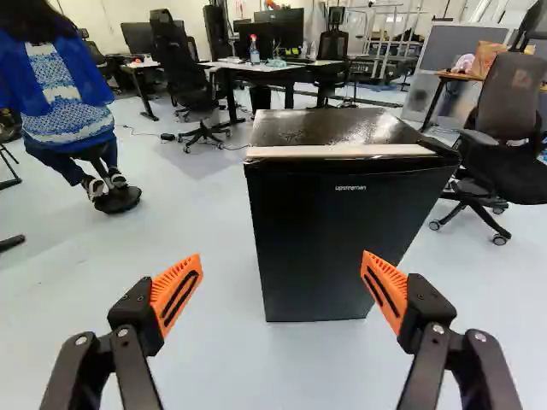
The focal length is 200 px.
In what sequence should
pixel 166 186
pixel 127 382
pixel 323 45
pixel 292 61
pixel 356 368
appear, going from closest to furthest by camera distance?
1. pixel 127 382
2. pixel 356 368
3. pixel 166 186
4. pixel 292 61
5. pixel 323 45

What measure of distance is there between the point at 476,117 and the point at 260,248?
1454mm

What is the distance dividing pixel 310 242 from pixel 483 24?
339.1 centimetres

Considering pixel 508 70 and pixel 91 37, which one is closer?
pixel 508 70

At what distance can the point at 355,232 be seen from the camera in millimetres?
557

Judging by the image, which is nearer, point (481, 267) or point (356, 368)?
point (356, 368)

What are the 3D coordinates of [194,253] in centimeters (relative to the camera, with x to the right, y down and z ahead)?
(-53.1, 24.2, 124.0)

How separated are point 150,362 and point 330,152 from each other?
102.9cm

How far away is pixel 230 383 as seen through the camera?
75.7 cm

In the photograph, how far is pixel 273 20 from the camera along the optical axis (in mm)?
2232

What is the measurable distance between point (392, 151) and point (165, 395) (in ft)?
3.544

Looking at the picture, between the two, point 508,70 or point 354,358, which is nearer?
point 354,358

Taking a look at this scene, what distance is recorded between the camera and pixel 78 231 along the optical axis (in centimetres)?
139.6

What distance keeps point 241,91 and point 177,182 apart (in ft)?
12.367

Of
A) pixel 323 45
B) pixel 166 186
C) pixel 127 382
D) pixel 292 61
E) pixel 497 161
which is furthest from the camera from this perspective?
pixel 323 45

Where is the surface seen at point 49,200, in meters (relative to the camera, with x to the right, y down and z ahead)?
(-1.967, -0.112, 1.680)

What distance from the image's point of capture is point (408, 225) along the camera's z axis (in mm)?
546

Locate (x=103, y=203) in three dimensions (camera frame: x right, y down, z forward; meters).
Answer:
(-1.307, -0.071, 1.483)

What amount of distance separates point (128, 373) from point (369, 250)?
2.026ft

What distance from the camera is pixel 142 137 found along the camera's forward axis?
282.3cm

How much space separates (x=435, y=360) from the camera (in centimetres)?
9.1

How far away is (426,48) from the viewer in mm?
2538

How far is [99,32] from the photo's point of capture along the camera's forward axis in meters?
4.275
